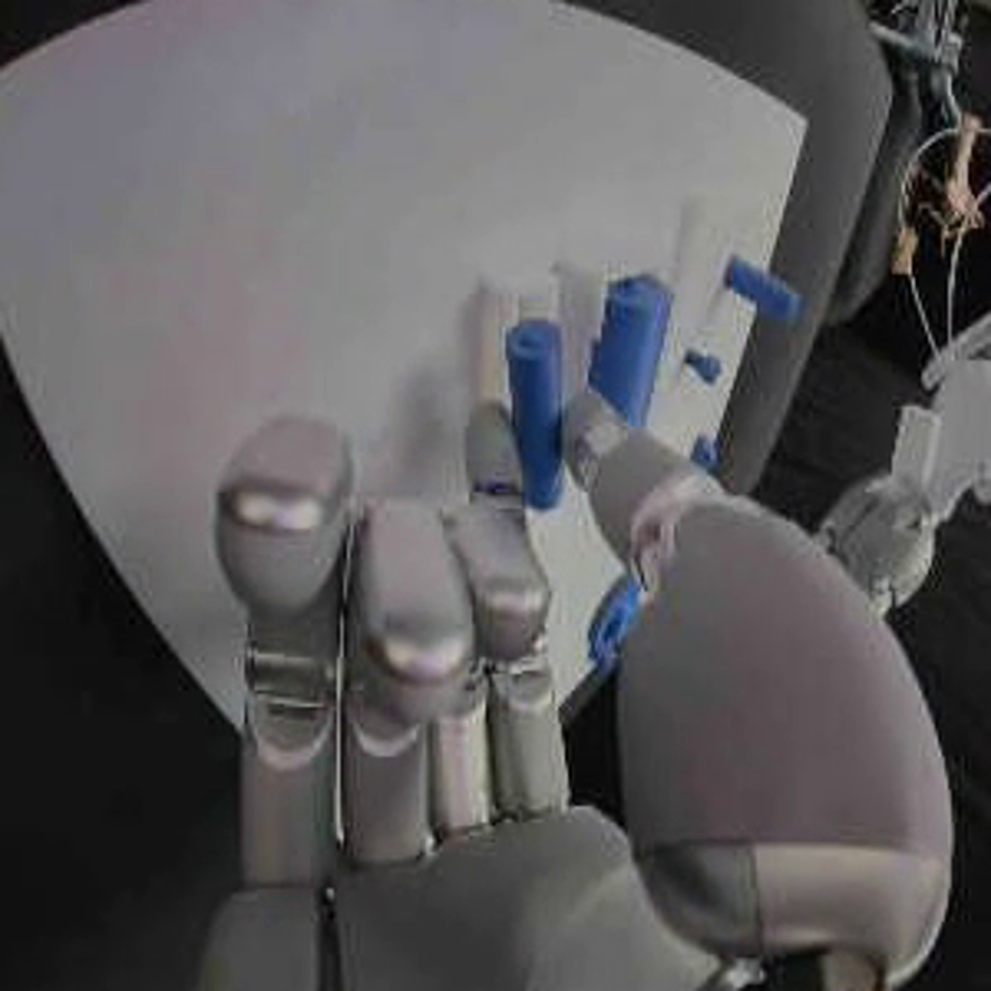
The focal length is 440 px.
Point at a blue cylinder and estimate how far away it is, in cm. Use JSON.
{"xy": [625, 358], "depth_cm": 14.3}
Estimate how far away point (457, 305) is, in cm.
11.7
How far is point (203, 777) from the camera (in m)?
0.11
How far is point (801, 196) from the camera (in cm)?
28.4
